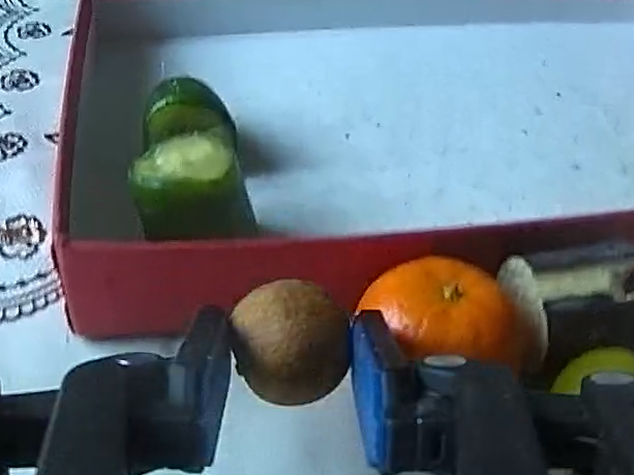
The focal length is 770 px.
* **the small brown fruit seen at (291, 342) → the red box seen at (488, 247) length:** 7.8 cm
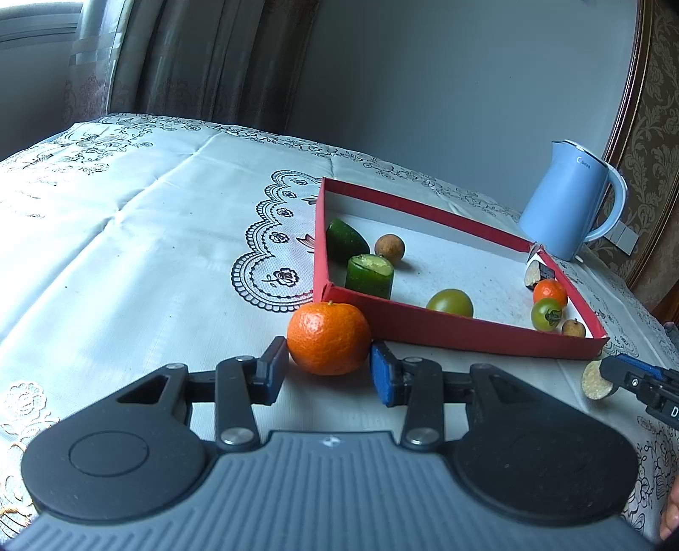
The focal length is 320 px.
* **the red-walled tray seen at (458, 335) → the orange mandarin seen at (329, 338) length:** 10.3 cm
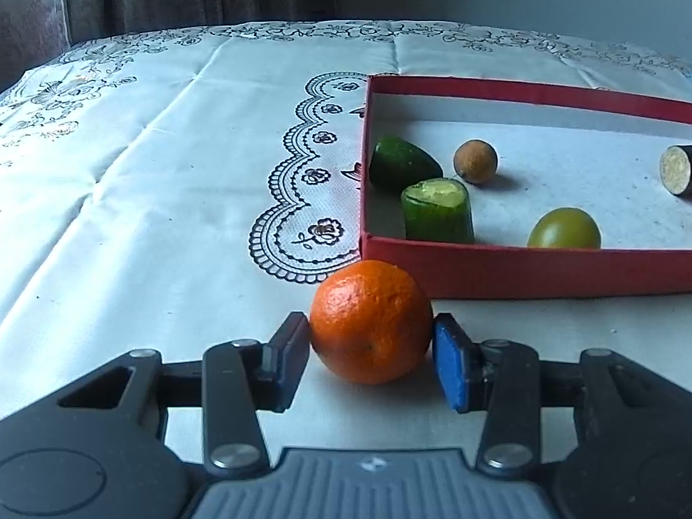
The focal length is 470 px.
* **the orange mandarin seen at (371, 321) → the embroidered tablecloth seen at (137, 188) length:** 19.9 cm
